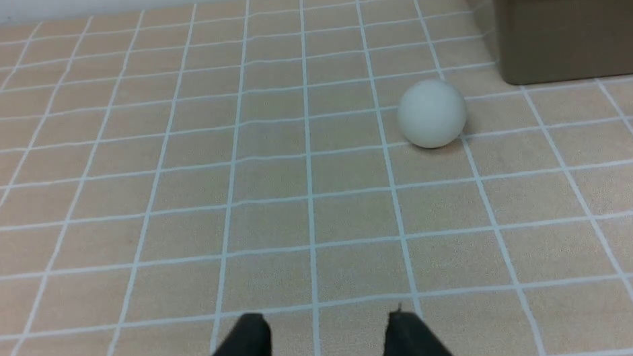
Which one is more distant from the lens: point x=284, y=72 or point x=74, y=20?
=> Point x=74, y=20
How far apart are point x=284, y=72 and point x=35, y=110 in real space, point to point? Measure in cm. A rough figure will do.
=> 19cm
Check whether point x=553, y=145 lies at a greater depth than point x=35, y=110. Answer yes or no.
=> No
